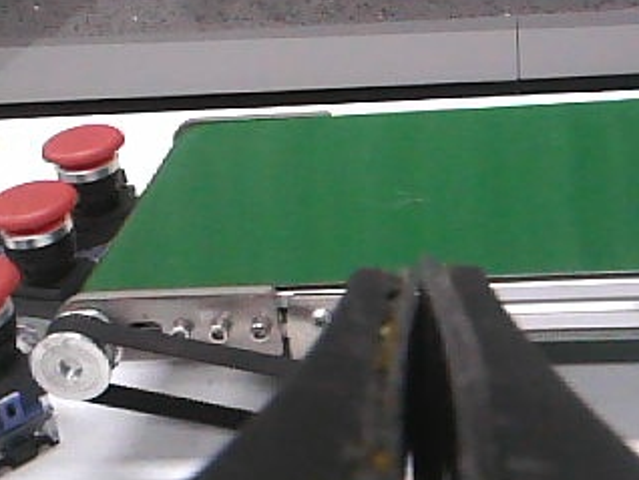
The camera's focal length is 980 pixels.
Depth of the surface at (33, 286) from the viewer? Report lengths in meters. Roughly 0.447m.
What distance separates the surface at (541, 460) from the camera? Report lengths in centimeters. About 7.6cm from the camera.
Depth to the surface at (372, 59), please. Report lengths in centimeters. Around 67.1cm.
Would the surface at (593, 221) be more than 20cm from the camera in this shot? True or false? true
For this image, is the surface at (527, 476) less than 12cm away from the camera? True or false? true
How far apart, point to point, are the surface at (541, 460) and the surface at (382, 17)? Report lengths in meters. Around 0.596m.
